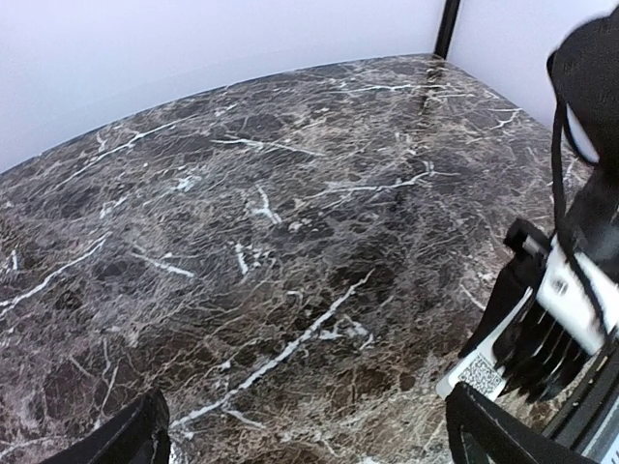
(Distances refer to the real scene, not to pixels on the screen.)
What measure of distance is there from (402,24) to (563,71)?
0.746 metres

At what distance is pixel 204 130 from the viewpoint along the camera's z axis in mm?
488

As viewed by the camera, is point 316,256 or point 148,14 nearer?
point 316,256

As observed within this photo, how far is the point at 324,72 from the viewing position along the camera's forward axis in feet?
2.061

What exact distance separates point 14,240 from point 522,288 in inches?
22.24

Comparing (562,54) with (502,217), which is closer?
(562,54)

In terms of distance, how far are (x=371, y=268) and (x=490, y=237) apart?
16.7 centimetres

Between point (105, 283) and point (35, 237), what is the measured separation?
0.531ft

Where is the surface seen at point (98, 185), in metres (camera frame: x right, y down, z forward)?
(-0.292, -0.069, 0.413)

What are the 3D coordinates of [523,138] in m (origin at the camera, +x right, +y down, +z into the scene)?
(0.422, -0.179, 0.515)

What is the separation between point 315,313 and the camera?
30.5cm

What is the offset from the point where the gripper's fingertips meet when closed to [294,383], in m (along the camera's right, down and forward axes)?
(-0.008, 0.074, 0.172)

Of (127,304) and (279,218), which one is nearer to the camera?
(127,304)

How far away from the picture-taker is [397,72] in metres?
0.646

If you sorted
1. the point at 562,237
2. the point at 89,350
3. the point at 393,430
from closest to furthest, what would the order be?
the point at 562,237, the point at 393,430, the point at 89,350

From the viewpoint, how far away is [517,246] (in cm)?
17.4

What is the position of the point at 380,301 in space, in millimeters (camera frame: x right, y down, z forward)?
(78, 66, 314)

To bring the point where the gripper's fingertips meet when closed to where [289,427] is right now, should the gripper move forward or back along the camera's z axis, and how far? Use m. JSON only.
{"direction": "forward", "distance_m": 0.147}

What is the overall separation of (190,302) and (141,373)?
8.6cm

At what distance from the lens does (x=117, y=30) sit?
0.430m

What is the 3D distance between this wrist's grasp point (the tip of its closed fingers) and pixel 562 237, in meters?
0.164

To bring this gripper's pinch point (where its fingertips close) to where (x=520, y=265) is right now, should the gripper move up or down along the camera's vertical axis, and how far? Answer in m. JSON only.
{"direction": "up", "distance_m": 0.035}

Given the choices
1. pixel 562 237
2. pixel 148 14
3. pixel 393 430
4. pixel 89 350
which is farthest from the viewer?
pixel 148 14

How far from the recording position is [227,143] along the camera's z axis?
0.466m

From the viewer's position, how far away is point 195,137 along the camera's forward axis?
1.557ft

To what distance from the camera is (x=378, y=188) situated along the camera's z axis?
412 mm

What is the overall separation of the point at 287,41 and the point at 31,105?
51.6 centimetres
